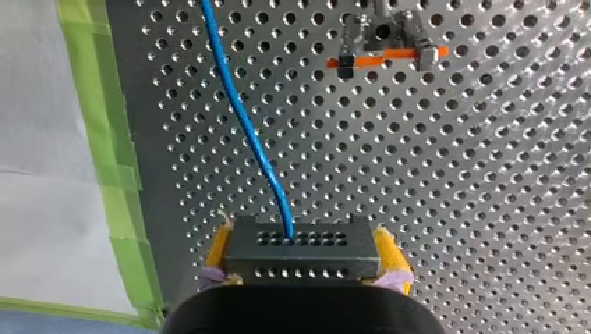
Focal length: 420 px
Estimate depth: the spot at pixel (317, 141). (in inches) Digits only. 13.8
Estimate depth: the spot at pixel (473, 292). (in inches) Digits only. 16.2
Estimate depth: the spot at pixel (2, 220). (in inches) Digits only. 18.4
Estimate depth: the spot at pixel (471, 231). (in inches) Digits only. 14.7
Estimate depth: the spot at pixel (128, 177). (in inches) Digits only. 15.7
Estimate depth: the spot at pixel (71, 91). (in inches) Digits only. 14.2
Next, the distance between the spot at pixel (317, 141) and the spot at pixel (128, 177). (in inches) Digits only. 7.3
What's the camera's distance to the spot at pixel (9, 127) (inches)? Digits only. 15.7
